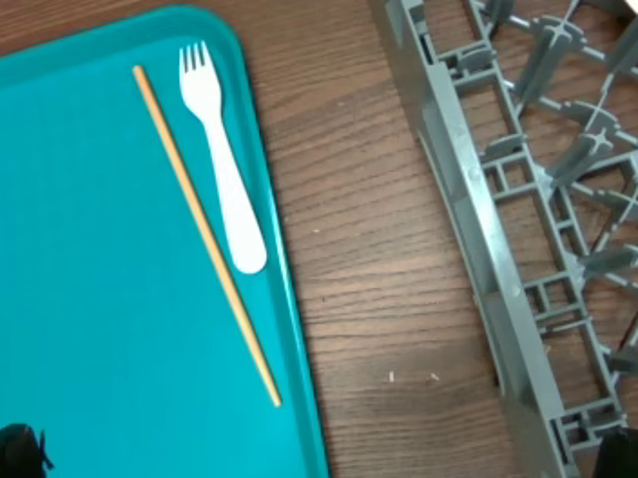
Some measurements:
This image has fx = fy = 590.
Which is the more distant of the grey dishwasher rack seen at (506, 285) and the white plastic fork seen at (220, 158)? white plastic fork
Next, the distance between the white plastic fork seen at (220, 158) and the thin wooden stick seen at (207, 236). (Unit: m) 0.050
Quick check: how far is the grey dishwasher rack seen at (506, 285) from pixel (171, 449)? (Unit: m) 0.237
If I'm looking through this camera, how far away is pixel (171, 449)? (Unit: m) 0.364
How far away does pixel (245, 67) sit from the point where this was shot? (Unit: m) 0.388
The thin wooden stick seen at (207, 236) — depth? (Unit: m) 0.373
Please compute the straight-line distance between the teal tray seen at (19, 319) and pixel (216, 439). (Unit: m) 0.159
